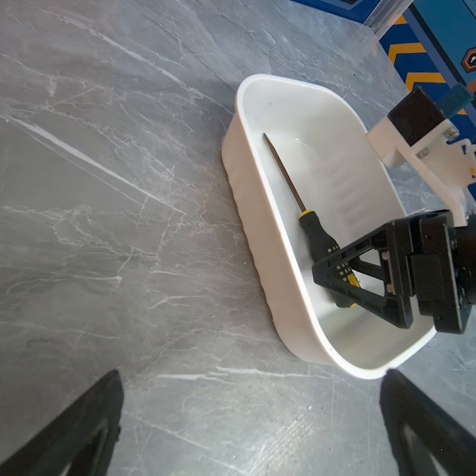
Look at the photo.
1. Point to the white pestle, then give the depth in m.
not found
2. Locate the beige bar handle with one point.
not in view
